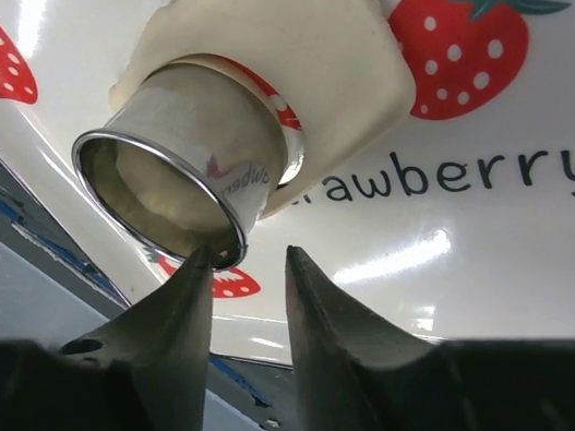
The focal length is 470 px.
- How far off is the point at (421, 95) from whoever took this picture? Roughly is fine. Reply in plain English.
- Roughly 12 cm.
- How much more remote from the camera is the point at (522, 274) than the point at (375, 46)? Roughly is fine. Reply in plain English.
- Something like 4 cm.
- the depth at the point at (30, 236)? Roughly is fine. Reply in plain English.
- Approximately 30 cm.
